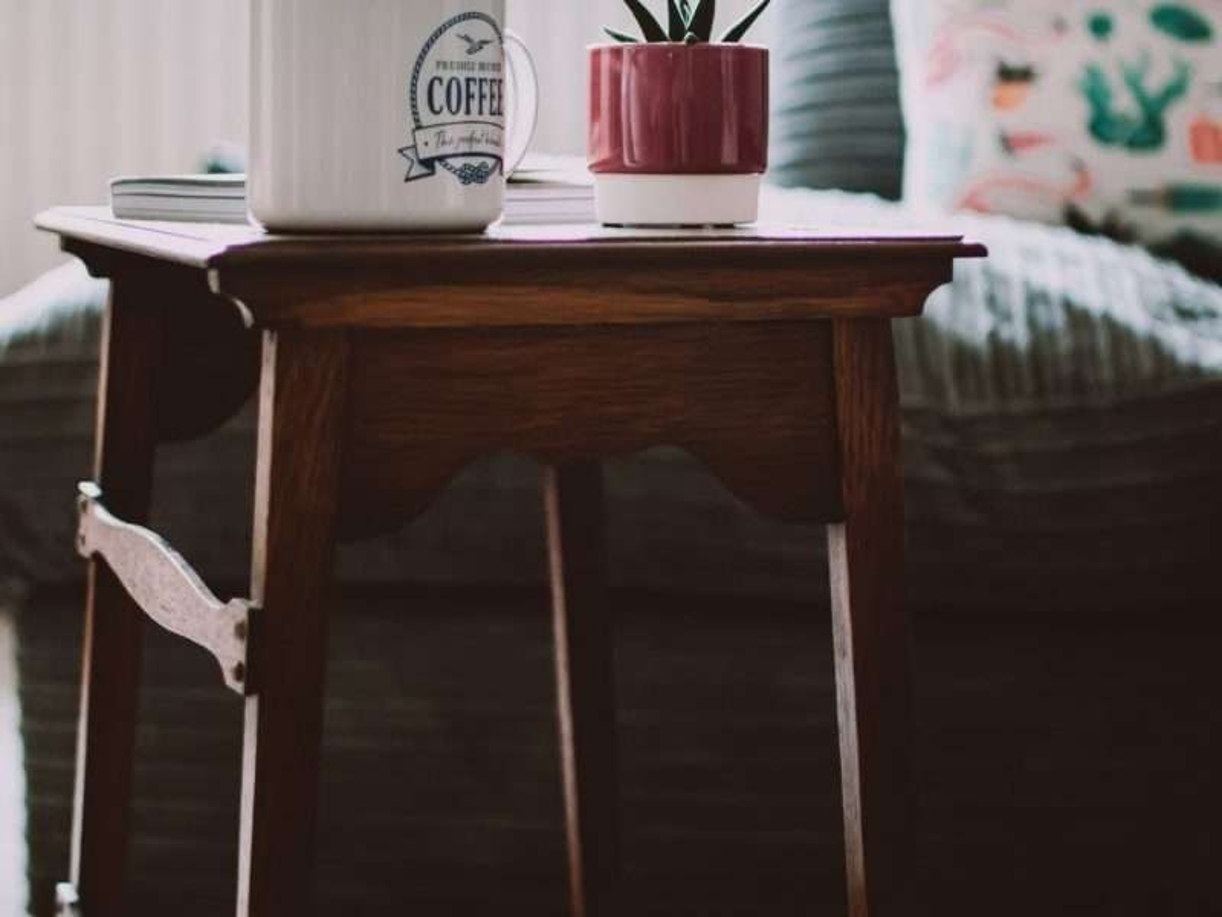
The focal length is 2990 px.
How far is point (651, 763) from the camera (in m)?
1.788
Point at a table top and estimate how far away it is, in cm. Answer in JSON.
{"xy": [533, 268], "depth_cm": 118.6}
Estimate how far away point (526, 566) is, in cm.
176.0
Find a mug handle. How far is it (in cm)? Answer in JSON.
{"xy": [520, 101], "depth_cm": 137.8}
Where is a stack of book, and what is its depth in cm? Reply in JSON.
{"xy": [225, 196], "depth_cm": 134.1}
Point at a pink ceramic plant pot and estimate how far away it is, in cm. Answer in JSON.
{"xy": [678, 132], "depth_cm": 128.6}
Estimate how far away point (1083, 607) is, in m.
1.734
